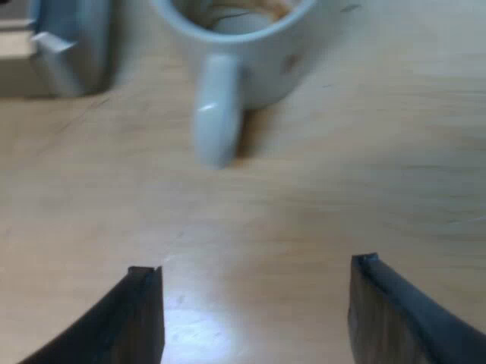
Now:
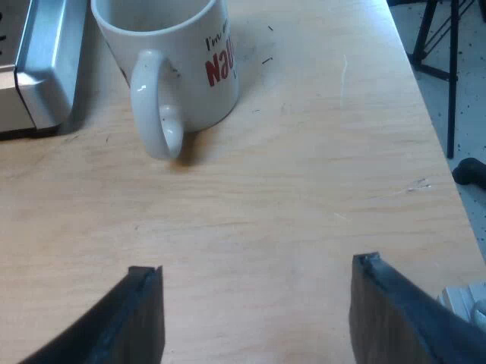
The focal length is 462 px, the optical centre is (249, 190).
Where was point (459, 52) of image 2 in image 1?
out of view
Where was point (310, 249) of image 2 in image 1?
hidden
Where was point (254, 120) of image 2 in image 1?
[322, 101]
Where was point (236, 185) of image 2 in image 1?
[298, 189]
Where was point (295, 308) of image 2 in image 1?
hidden
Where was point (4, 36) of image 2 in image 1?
out of view
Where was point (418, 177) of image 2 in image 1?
out of view
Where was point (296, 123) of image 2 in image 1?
[374, 112]
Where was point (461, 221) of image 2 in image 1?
out of view
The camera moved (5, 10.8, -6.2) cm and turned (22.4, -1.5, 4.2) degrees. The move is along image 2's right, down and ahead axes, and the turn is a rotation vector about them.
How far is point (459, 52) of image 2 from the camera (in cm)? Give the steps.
In image 1: out of view, so can't triangulate
Depth ≈ 134.0 cm
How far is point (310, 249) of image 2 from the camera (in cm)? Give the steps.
In image 1: hidden, so can't triangulate
Depth ≈ 29.4 cm
